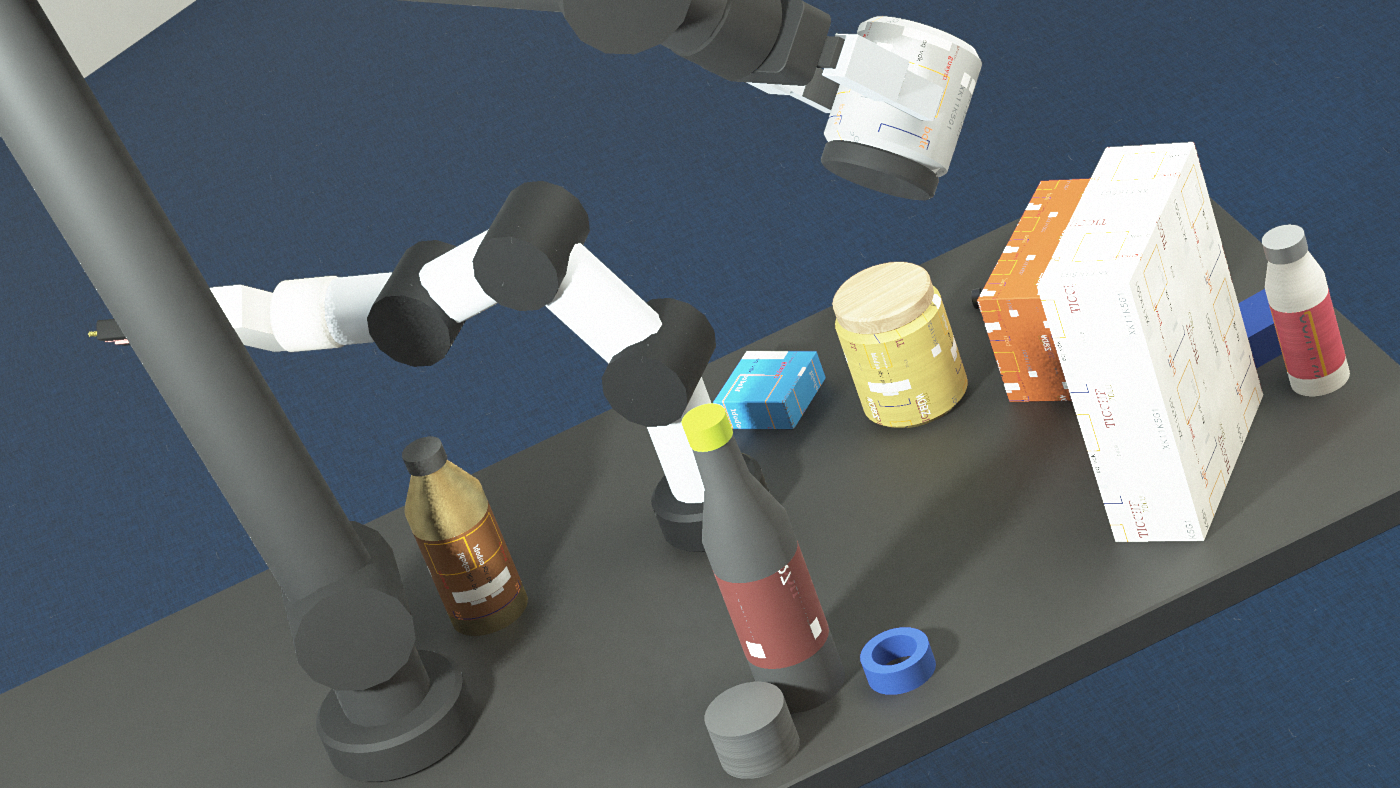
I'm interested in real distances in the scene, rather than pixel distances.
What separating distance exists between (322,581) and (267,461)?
0.103m

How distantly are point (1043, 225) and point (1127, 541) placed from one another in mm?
299

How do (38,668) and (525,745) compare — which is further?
(38,668)

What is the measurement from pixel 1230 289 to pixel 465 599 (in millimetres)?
593

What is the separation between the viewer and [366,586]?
8.443ft

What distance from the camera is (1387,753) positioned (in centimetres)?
329.5

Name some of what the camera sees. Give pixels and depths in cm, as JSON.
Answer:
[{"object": "cylinder", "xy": [752, 730], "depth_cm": 250.8}]

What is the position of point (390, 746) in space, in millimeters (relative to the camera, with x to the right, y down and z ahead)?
(-215, 245, 2627)

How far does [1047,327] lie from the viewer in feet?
8.991

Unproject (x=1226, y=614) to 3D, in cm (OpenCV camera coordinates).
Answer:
(49.0, 20.5, 352.0)

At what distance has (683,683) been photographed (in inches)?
103.84

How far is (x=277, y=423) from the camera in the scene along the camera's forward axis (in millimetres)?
2527

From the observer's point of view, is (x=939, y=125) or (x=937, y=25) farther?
(x=937, y=25)

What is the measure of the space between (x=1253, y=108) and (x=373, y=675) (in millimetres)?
1914

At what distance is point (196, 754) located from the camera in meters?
2.747

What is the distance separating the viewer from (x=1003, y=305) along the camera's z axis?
274.3 centimetres

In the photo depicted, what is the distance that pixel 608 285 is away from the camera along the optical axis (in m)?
2.679

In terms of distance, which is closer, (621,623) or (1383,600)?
(621,623)
